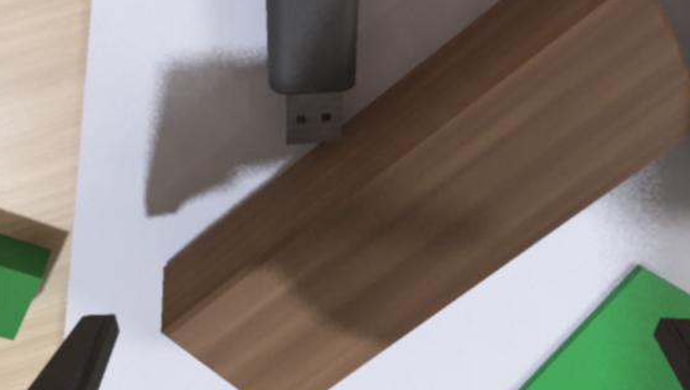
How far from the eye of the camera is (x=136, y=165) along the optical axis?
13.3 cm

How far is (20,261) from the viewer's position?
13.1 cm

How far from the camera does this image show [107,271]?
144 millimetres

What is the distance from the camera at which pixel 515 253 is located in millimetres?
136

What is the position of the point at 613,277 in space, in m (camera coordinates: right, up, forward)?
(0.075, -0.023, 0.182)

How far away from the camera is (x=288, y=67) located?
120 mm

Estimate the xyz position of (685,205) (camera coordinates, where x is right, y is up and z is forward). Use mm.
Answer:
(90, -3, 175)

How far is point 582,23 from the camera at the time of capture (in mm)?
113

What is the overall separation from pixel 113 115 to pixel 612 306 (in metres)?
0.14

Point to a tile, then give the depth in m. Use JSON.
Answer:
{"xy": [616, 388], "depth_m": 0.203}

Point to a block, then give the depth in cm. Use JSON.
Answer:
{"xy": [437, 183], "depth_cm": 12.3}

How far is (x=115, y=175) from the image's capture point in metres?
0.13

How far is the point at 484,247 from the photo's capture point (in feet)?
0.44

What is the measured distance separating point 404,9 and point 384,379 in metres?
0.10
